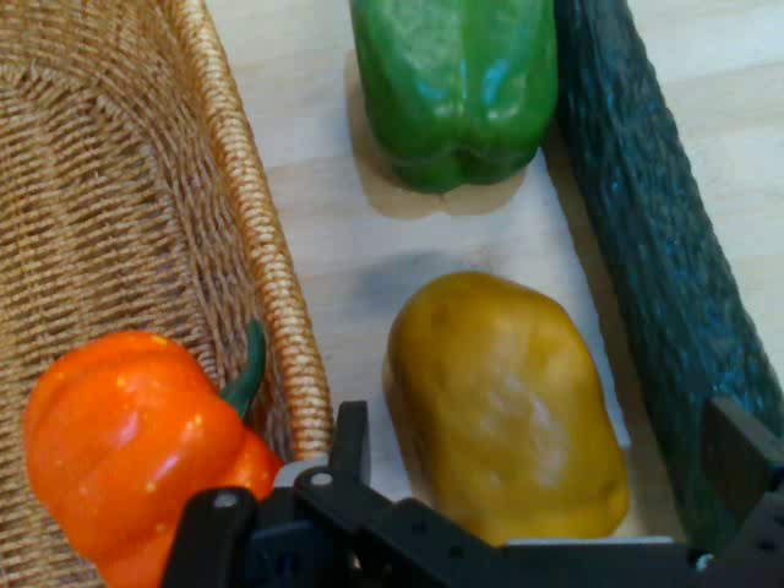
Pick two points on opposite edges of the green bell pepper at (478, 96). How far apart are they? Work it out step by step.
True size: about 6.3 cm
Edge pixels: (364, 96), (556, 96)
Size in the image = 556 - 364 = 192 px
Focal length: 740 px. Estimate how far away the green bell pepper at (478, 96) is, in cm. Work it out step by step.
Depth = focal length * true size / size in the image = 740 * 6.3 / 192 = 24.3 cm
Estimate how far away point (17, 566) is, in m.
0.256
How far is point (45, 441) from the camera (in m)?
0.185
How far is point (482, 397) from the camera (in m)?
0.204
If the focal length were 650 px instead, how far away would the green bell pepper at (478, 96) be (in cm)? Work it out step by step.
Depth = focal length * true size / size in the image = 650 * 6.3 / 192 = 21.3 cm
